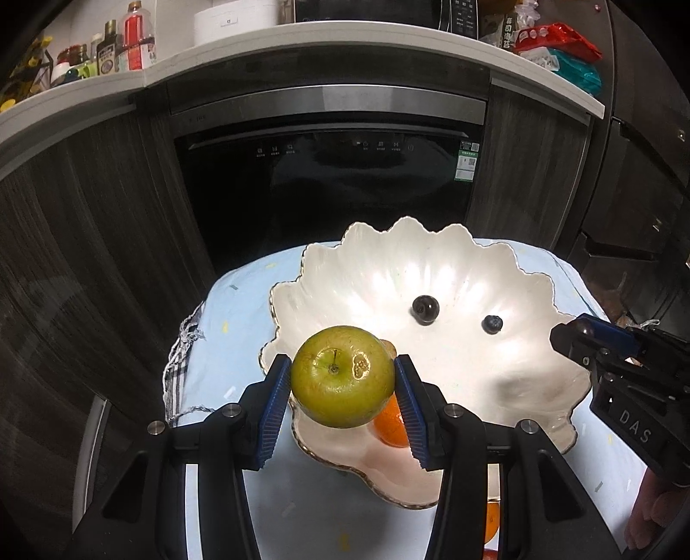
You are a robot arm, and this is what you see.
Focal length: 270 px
Input: Range to the spot at pixel (306, 142)?
A) 7 centimeters B) 40 centimeters C) 13 centimeters D) 23 centimeters
Output: B) 40 centimeters
Input: Determine the distance from the spot at pixel (206, 120) to the spot at pixel (267, 116).
A) 11 centimeters B) 24 centimeters
Output: A) 11 centimeters
Input: At what distance from the camera does the spot at pixel (267, 116) appear?
A) 60 centimeters B) 36 centimeters C) 171 centimeters D) 102 centimeters
Output: B) 36 centimeters
Input: How far off is the spot at pixel (332, 447) from the spot at pixel (306, 142)?
A) 44 centimeters B) 22 centimeters
Output: A) 44 centimeters
Input: Is it more than 9 centimeters from the camera to the spot at pixel (281, 473)?
A) Yes B) No
Output: A) Yes
Input: Please report the distance between the lens and the spot at pixel (146, 135).
A) 16 centimeters B) 32 centimeters
Output: B) 32 centimeters
